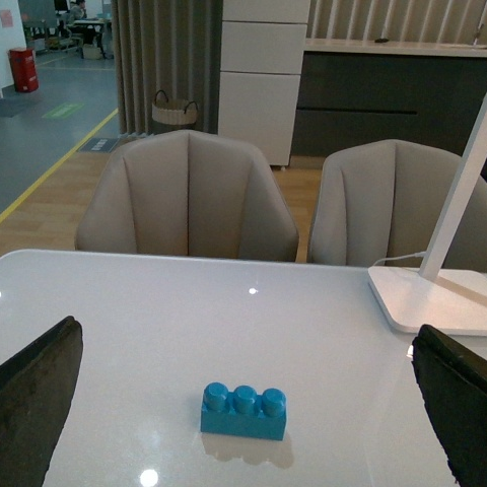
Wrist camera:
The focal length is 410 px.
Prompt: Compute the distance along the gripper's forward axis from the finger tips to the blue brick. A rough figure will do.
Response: 22 centimeters

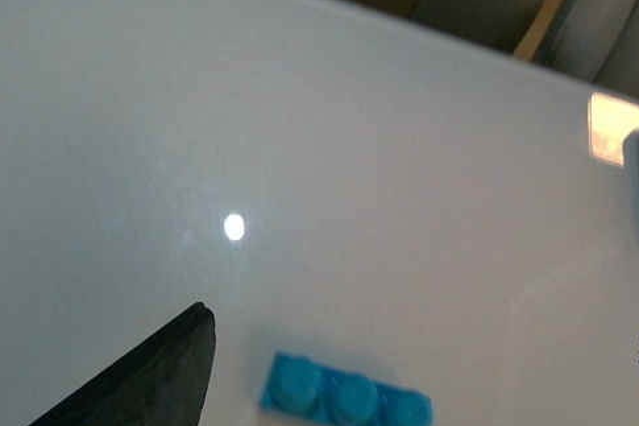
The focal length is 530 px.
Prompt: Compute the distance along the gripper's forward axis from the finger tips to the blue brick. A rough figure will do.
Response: 15 centimeters

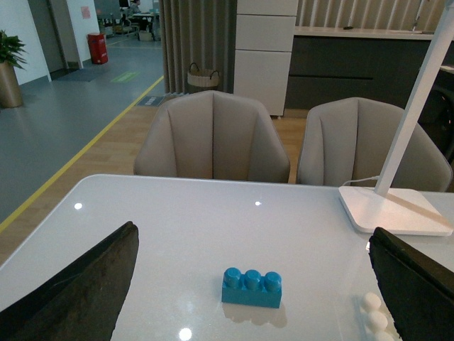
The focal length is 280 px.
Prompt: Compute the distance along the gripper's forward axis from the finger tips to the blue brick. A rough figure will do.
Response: 22 centimeters

